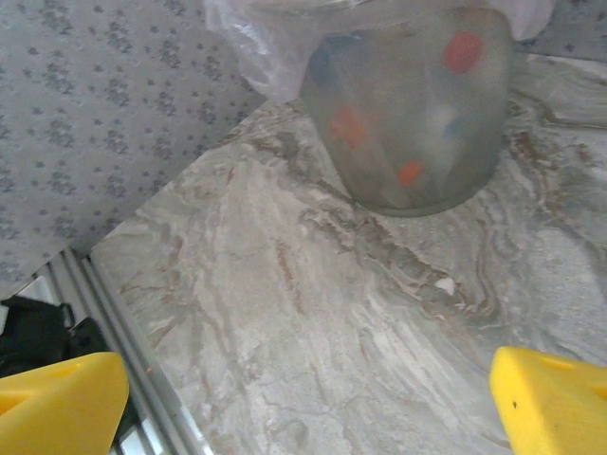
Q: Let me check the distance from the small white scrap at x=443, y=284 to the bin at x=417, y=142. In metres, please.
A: Roughly 0.154 m.
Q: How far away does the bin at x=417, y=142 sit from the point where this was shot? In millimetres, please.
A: Roughly 364 mm.
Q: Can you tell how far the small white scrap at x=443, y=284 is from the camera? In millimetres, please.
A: Roughly 397 mm.
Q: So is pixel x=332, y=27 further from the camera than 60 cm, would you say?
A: No.
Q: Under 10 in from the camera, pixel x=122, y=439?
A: No.
